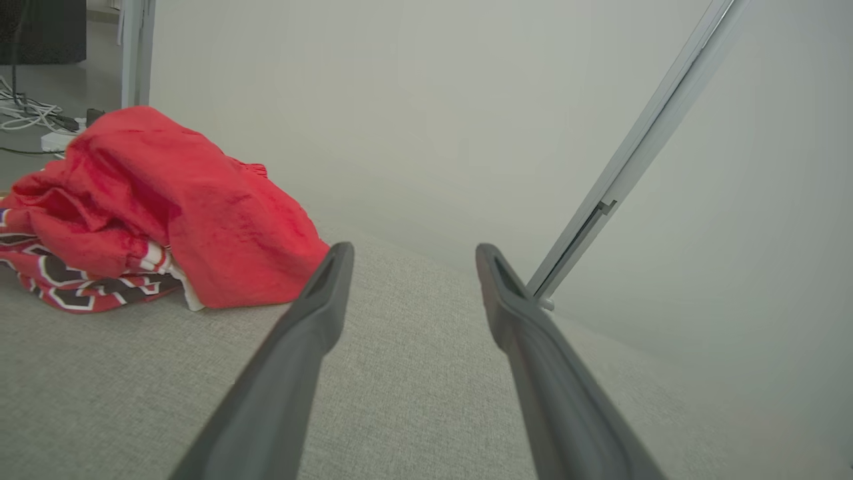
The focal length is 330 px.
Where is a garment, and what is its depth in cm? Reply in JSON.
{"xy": [166, 213], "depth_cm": 21.6}
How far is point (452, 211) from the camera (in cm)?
71.8
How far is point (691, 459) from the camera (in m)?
0.30
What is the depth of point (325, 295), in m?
0.08
